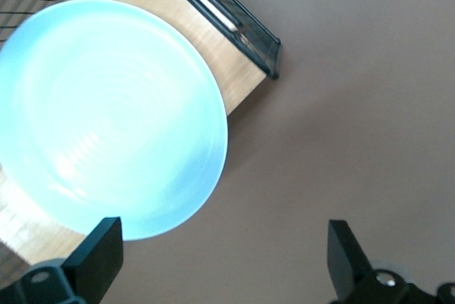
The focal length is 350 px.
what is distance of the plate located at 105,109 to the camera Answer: About 27.5 centimeters from the camera.
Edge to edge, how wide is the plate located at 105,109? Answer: 18.5 centimeters
